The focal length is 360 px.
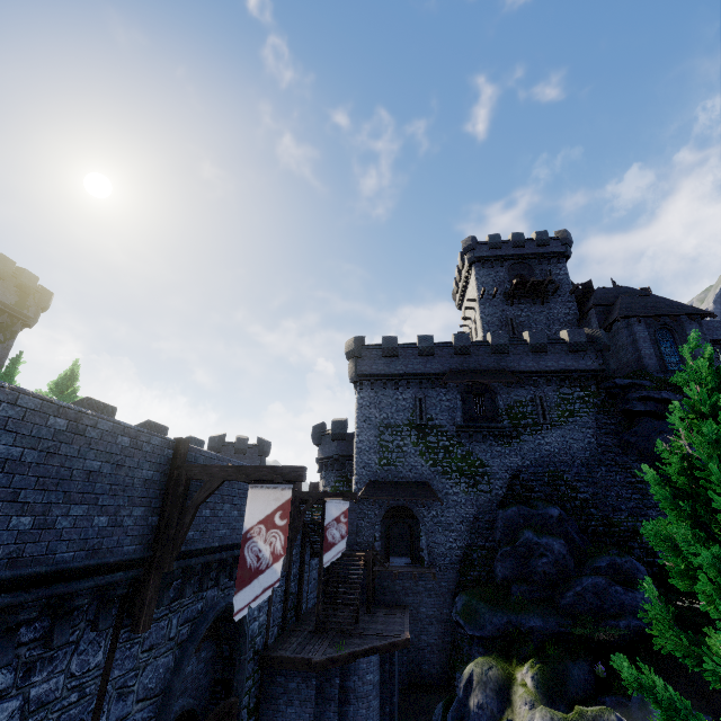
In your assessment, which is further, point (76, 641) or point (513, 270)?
point (513, 270)

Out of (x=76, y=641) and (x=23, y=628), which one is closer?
(x=23, y=628)

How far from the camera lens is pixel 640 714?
1424cm

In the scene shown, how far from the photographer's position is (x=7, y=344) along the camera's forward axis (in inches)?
1230

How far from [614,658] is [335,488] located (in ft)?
95.8

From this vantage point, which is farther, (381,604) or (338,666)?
(381,604)

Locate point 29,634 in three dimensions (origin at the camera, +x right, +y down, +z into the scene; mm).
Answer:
(-5421, 4497, 5910)

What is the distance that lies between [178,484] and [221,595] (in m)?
6.01

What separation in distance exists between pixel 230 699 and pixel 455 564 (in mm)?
16532

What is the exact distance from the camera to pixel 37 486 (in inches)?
221

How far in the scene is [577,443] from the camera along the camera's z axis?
87.6 ft

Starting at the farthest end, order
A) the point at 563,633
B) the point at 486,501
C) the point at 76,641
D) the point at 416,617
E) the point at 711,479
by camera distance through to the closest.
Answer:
1. the point at 486,501
2. the point at 416,617
3. the point at 563,633
4. the point at 76,641
5. the point at 711,479

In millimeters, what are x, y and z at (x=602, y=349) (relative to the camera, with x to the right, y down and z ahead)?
(19146, -848, 28562)

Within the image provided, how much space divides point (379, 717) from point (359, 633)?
3060 millimetres

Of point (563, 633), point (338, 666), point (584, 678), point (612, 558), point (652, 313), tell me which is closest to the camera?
point (338, 666)

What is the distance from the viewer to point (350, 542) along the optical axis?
84.5ft

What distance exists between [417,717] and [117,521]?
66.6 ft

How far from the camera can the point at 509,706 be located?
608 inches

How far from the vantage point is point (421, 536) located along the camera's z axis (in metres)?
25.3

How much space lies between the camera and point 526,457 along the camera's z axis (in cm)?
2670

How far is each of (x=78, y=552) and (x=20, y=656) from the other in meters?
1.57

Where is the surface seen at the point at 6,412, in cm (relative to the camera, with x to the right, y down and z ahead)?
(-510, 75, 519)

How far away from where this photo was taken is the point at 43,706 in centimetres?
610
